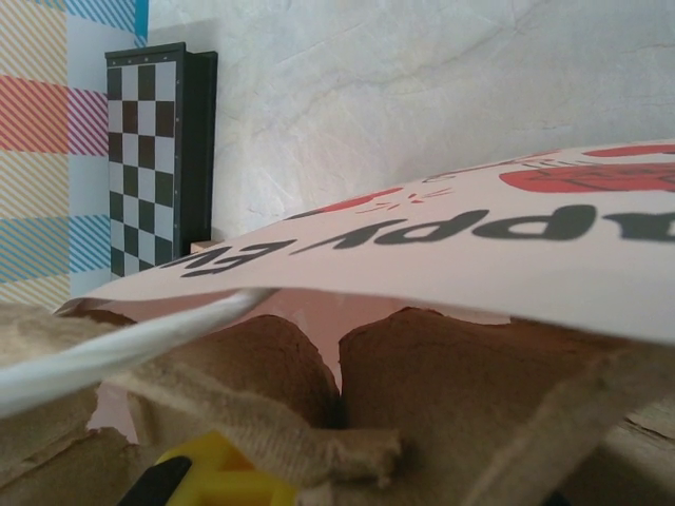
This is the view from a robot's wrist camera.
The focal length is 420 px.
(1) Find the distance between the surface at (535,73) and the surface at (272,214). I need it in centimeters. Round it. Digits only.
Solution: 27
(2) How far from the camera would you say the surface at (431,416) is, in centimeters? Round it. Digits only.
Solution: 7
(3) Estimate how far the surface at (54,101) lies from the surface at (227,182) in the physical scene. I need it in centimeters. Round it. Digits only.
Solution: 27
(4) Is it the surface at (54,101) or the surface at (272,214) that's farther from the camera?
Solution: surface at (54,101)
